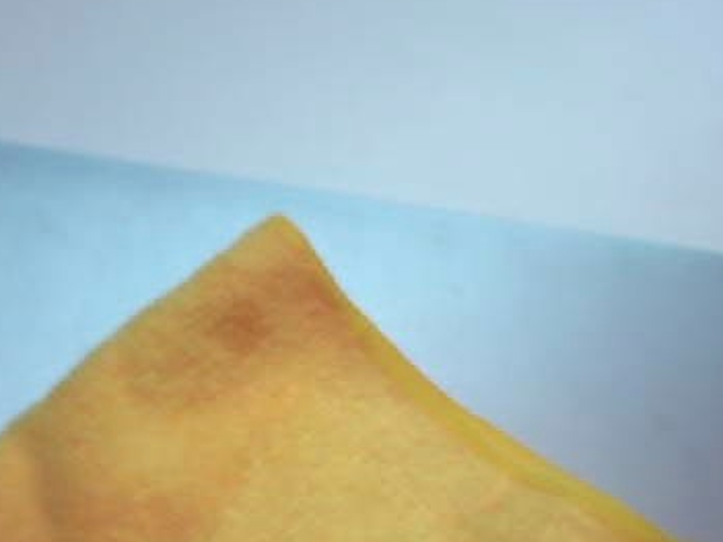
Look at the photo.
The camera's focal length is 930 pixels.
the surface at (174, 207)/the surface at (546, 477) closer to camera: surface at (546, 477)
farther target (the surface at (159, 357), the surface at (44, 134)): surface at (44, 134)
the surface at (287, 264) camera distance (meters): 0.228
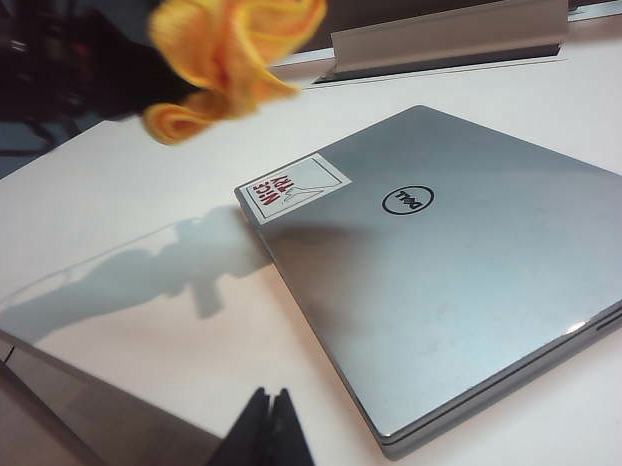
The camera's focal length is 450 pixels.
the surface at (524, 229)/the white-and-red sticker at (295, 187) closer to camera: surface at (524, 229)
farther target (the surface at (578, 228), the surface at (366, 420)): surface at (578, 228)
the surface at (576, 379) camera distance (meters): 0.220
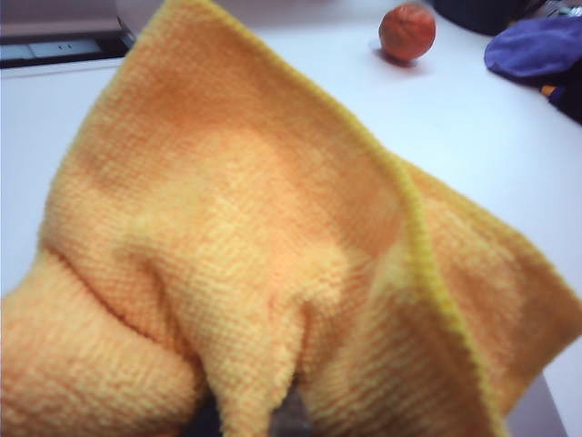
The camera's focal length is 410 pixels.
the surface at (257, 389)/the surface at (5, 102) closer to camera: surface at (257, 389)
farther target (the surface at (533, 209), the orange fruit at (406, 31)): orange fruit at (406, 31)
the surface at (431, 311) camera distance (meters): 0.086
